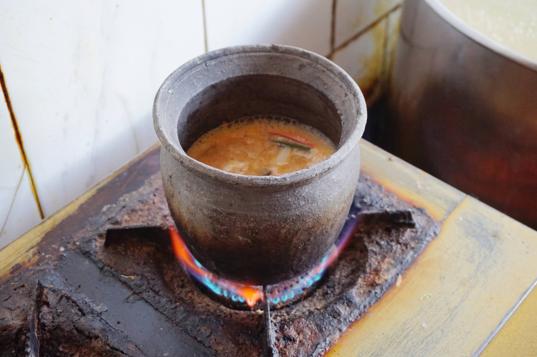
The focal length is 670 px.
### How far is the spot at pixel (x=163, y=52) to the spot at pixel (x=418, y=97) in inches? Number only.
11.8

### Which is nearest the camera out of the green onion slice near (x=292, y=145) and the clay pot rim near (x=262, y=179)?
clay pot rim

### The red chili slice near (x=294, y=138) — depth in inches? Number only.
23.3

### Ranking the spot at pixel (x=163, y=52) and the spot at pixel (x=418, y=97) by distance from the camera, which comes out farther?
spot at pixel (x=418, y=97)

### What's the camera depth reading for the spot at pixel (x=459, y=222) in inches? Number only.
24.2

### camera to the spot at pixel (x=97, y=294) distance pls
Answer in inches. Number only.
21.8

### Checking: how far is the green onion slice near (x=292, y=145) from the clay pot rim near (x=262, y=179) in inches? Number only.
5.3

